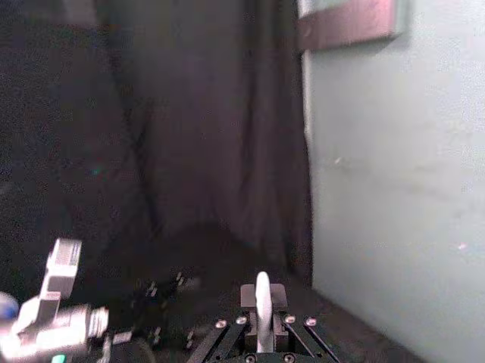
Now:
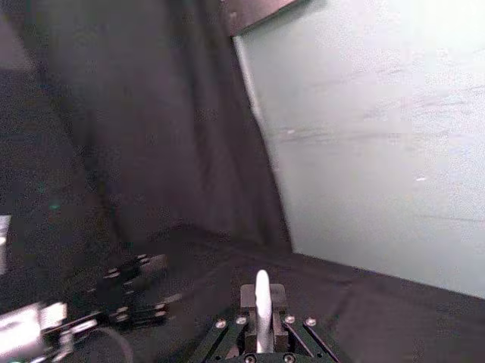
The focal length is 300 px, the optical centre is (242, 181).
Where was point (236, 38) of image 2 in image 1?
[304, 55]
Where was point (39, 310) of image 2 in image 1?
[87, 314]
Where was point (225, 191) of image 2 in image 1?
[260, 201]
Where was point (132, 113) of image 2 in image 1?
[189, 113]
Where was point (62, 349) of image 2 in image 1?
[103, 355]
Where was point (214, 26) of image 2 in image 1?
[285, 39]
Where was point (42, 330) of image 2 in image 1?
[87, 333]
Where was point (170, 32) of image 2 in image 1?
[240, 40]
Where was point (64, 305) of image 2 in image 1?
[107, 312]
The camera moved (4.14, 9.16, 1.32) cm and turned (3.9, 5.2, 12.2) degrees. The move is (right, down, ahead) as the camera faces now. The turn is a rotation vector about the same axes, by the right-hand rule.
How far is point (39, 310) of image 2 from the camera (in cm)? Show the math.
Match in image 1: (87, 314)
Lens distortion: small
Corrected for the turn = (87, 314) rotated by (-3.9, -5.2, -12.2) degrees = (82, 383)
Parallax in y = 383 - 310 = 73 px
Pixels from centre = 383 - 181 = 202 px
Depth = (focal length × move down - pixels from centre × move ahead) / parallax = (300 × 9.16 - 202 × 1.32) / 73 = (2748 - 266.64) / 73 = 2481.36 / 73 = 34.0 cm
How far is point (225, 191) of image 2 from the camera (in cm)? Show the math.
Match in image 1: (260, 201)
Lens distortion: small
Corrected for the turn = (260, 201) rotated by (-3.9, -5.2, -12.2) degrees = (239, 220)
Parallax in y = 220 - 191 = 29 px
Pixels from centre = 220 - 181 = 39 px
Depth = (focal length × move down - pixels from centre × move ahead) / parallax = (300 × 9.16 - 39 × 1.32) / 29 = (2748 - 51.48) / 29 = 2696.52 / 29 = 93.0 cm
